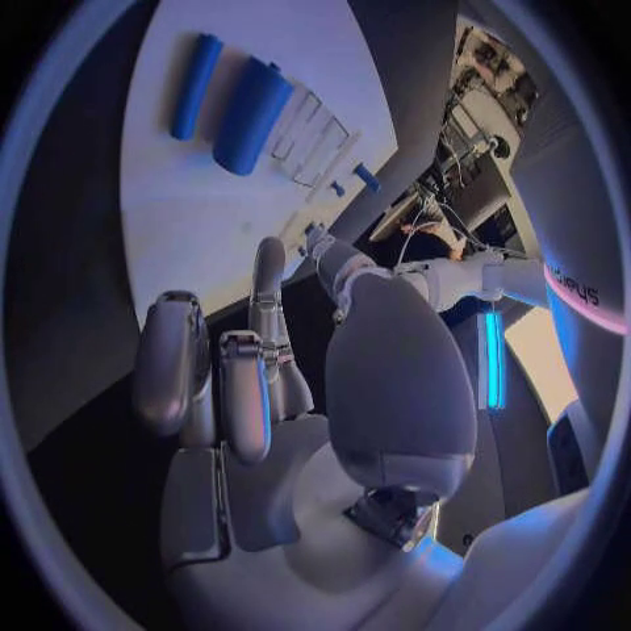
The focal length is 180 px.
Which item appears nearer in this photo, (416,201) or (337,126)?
(337,126)

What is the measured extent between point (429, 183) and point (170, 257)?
40.87 inches

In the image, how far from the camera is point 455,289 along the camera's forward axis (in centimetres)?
36.0

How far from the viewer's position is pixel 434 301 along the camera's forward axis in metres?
0.363

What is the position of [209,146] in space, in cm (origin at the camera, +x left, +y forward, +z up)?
(7.4, 9.4, 9.9)

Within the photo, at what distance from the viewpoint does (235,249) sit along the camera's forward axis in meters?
0.220

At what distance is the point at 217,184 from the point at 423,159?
616mm

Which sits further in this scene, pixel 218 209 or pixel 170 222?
pixel 218 209

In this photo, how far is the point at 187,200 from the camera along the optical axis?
11.4 cm

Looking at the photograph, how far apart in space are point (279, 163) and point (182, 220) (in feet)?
0.345

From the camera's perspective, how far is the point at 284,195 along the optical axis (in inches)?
7.98

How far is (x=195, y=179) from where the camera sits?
0.106m

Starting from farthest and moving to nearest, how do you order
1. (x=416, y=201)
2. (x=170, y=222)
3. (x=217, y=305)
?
(x=416, y=201)
(x=217, y=305)
(x=170, y=222)

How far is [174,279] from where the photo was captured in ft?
0.547

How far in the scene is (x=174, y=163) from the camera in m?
0.083

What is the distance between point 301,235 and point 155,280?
25.4 cm

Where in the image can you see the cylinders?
[234, 104]

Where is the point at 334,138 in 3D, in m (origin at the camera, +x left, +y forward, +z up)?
(-0.024, 0.146, 0.145)
